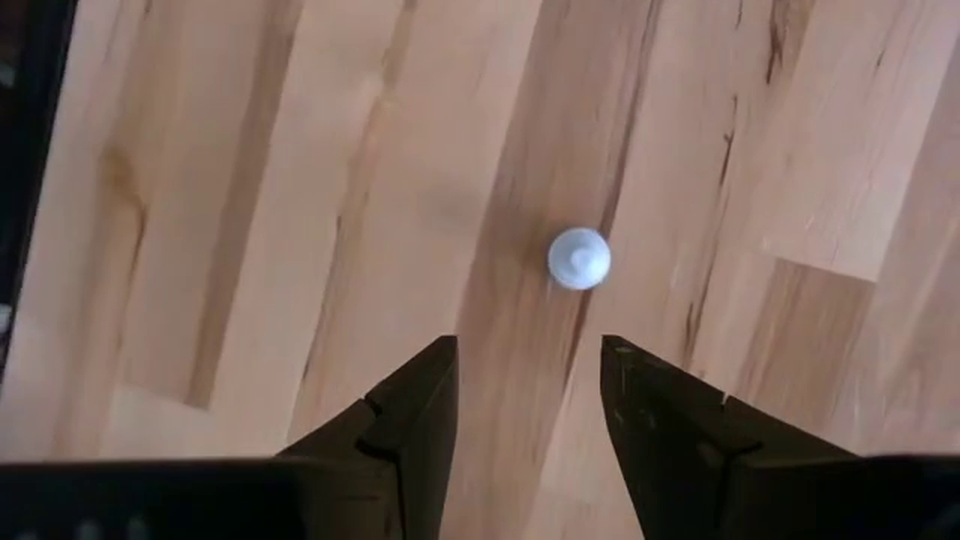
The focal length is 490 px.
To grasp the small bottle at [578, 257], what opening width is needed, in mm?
I'd say 18 mm.
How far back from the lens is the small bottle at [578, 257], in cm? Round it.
It's 14 cm away.
